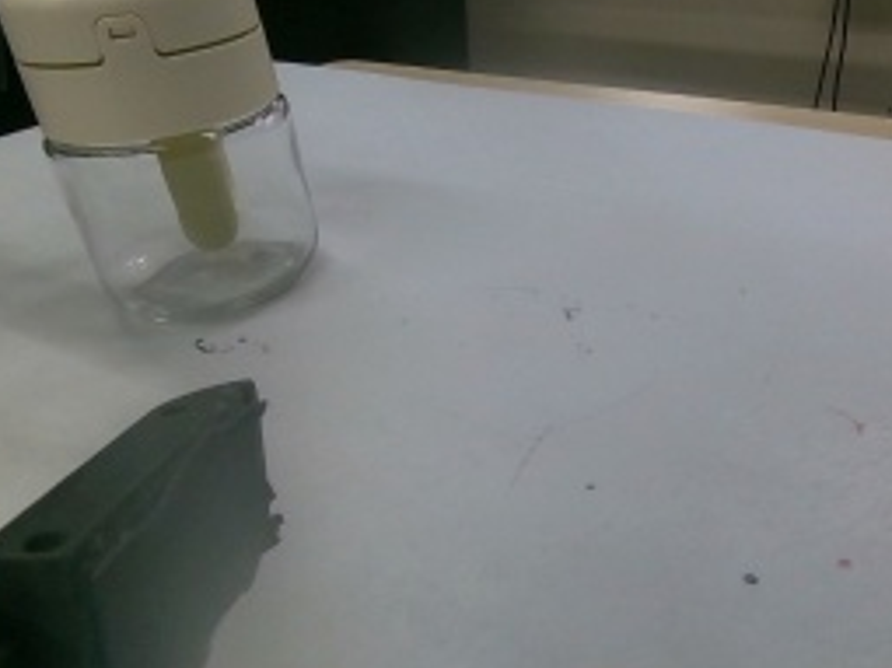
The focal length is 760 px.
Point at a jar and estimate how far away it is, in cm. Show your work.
Location: (162, 138)
Endpoints: (50, 160), (279, 84)
Apparent size = sqrt((279 - 50)^2 + (160 - 84)^2) = 241 px
Physical size ≈ 7.9 cm
Distance from the camera = focal length * physical size / apparent size = 760 * 7.9 / 241 = 24.9 cm
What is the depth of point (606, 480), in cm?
19.9
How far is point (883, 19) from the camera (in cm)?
130.4
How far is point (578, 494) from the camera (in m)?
0.196
